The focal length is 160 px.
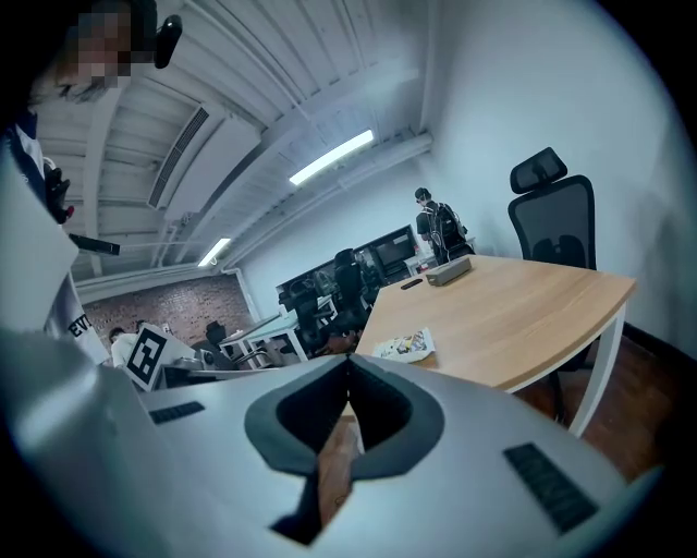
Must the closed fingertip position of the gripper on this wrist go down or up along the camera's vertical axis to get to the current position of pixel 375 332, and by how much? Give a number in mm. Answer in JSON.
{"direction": "down", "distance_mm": 174}

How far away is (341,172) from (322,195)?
541mm

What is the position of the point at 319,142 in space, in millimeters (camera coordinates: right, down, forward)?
(-442, -2046, 2090)

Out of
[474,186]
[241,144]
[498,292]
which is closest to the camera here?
[498,292]

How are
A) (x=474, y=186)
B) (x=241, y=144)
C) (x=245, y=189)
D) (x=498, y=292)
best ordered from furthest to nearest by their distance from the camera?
1. (x=245, y=189)
2. (x=474, y=186)
3. (x=241, y=144)
4. (x=498, y=292)

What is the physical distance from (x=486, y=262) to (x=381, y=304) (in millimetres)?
674

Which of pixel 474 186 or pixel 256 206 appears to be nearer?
pixel 474 186

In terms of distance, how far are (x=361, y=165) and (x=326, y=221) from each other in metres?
1.381

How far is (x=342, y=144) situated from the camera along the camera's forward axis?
5.414ft

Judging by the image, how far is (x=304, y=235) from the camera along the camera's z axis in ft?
11.814

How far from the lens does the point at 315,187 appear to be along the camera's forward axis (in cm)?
284.2

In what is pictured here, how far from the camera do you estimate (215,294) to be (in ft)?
11.769

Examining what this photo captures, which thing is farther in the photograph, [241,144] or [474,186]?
[474,186]

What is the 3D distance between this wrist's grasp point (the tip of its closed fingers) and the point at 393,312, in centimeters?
70.5

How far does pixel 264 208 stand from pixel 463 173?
3601 millimetres

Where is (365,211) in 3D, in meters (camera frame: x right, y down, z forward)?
(0.341, -1.308, 3.216)

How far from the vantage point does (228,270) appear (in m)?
3.862

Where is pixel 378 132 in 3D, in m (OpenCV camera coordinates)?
(0.528, -2.547, 2.347)

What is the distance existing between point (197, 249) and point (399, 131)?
4.945m

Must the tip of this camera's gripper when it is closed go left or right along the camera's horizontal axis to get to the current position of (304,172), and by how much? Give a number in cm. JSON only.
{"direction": "left", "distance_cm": 56.1}

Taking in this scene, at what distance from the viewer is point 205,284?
342.1cm

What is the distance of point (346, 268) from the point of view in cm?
165.3

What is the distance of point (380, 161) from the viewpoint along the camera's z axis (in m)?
2.375

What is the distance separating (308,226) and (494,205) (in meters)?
3.342

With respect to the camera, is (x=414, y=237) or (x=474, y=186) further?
(x=414, y=237)

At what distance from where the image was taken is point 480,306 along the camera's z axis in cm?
43.6

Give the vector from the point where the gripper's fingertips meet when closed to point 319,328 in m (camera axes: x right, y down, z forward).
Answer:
(-0.344, 0.581, 1.817)
